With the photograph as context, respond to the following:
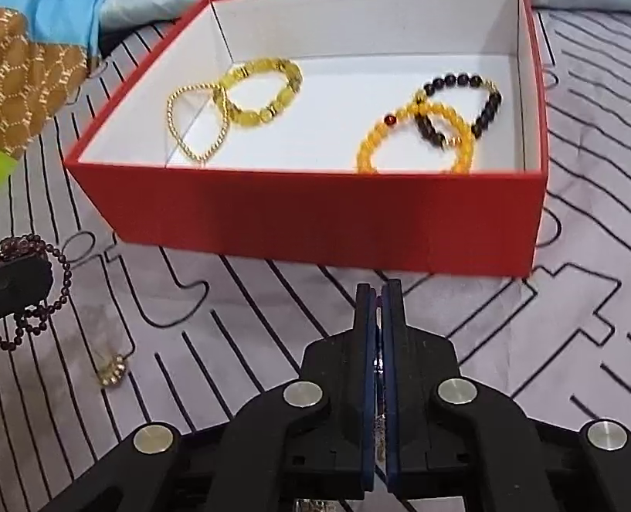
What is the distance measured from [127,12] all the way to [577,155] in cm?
45.0

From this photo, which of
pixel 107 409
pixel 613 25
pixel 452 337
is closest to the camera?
pixel 452 337

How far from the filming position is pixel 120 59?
0.425m

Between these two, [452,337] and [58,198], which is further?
[58,198]

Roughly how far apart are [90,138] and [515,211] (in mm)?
217

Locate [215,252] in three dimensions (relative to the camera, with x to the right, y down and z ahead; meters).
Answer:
(-0.053, -0.001, 0.250)

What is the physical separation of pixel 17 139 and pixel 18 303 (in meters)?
0.378

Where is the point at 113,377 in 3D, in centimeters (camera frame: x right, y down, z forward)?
(-10.3, 6.3, 22.2)

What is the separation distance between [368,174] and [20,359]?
0.761ft

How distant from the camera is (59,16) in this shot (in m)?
0.443

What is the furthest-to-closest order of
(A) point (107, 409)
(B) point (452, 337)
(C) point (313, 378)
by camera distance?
(A) point (107, 409), (B) point (452, 337), (C) point (313, 378)

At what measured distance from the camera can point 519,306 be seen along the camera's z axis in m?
0.192

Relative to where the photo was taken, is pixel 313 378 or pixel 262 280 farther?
pixel 262 280

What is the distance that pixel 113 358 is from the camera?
0.752 feet

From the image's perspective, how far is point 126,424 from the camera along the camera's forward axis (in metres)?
0.209

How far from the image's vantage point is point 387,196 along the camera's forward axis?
0.565 ft

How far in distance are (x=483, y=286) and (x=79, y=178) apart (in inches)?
8.09

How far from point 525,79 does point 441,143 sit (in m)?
0.059

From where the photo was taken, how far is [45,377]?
0.765 feet

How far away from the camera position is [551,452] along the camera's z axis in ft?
0.225

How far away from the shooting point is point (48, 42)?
44.7 cm

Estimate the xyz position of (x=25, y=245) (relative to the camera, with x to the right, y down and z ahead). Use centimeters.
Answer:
(-12.3, 0.1, 17.7)

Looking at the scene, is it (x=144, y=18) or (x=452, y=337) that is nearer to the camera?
(x=452, y=337)
